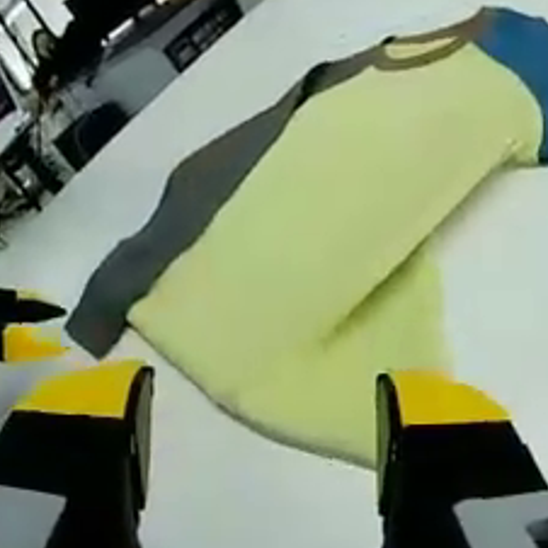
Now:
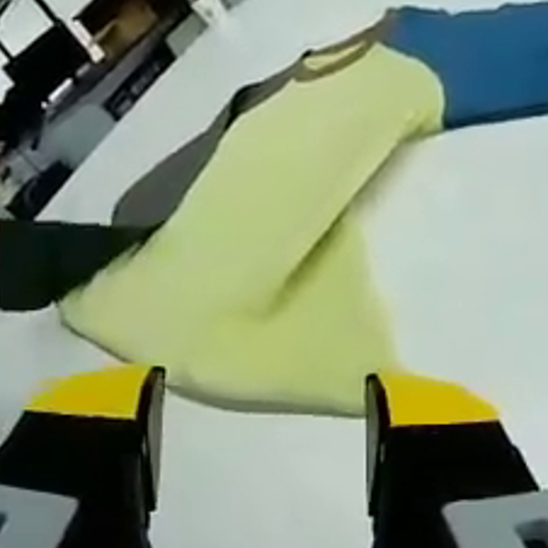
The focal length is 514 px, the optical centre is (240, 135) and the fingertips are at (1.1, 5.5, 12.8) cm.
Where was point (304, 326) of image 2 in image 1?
[368, 365]
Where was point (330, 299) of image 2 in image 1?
[398, 337]
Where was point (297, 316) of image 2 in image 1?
[359, 349]
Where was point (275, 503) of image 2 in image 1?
out of view
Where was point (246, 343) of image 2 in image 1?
[301, 370]
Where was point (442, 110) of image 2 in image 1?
[540, 141]
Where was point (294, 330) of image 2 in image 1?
[355, 365]
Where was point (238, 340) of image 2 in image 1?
[293, 366]
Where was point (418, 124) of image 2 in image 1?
[512, 153]
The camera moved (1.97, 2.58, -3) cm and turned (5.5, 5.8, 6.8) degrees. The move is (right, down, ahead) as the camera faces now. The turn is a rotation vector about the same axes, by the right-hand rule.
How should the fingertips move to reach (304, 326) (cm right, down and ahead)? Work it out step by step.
Same point in image 1: (368, 365)
Lens distortion: too large to triangulate
Estimated depth ~ 23.9 cm
Right of the camera ~ 3.2 cm
Down from the camera ~ 9.4 cm
From the fingertips = (right, down, depth) - fingertips = (3.2, 9.4, 23.9) - (1.1, 5.5, 12.8) = (2.1, 3.9, 11.1) cm
Would closing now pinch that exact spot? no
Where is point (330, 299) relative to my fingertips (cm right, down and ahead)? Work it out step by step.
Same point in image 1: (398, 337)
Lens distortion: too large to triangulate
Estimated depth ~ 24.4 cm
Right of the camera ~ 4.5 cm
Down from the camera ~ 8.2 cm
From the fingertips = (right, down, depth) - fingertips = (4.5, 8.2, 24.4) - (1.1, 5.5, 12.8) = (3.4, 2.7, 11.6) cm
Would closing now pinch that exact spot? no
